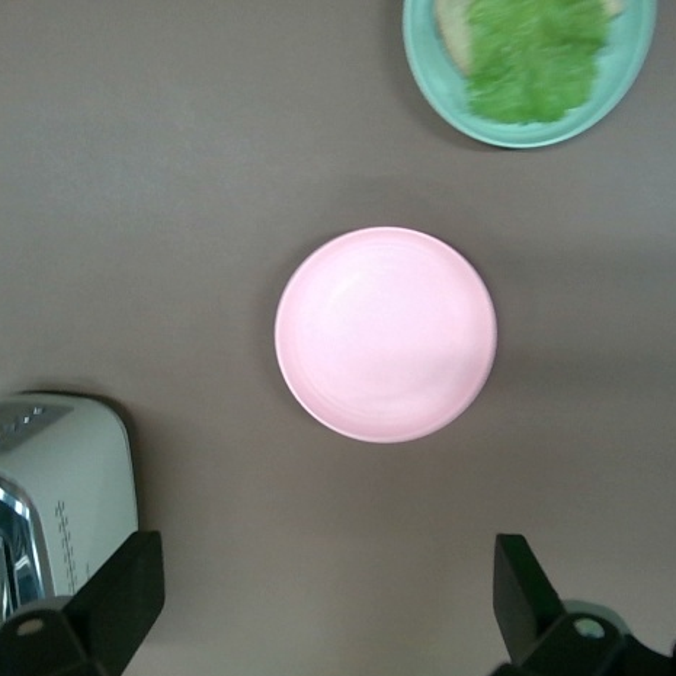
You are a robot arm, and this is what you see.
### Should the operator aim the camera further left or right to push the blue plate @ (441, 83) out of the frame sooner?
left

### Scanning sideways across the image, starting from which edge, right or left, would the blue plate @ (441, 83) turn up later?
left

